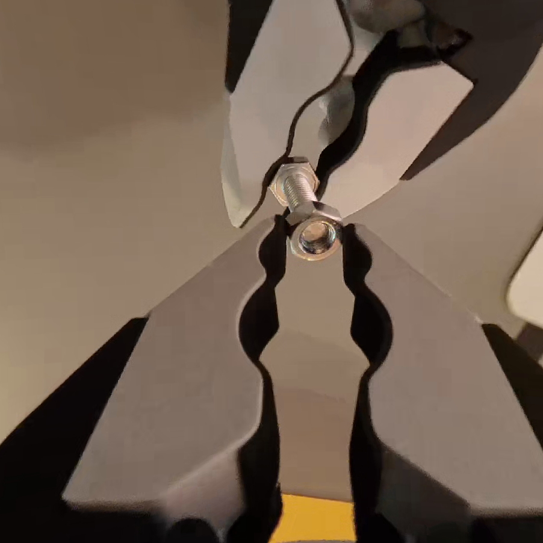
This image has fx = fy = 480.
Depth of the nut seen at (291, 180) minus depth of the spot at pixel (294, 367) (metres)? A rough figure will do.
About -0.20 m
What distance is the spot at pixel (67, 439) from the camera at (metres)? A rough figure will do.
About 0.07 m
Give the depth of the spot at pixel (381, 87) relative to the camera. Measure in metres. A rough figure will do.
About 0.15 m
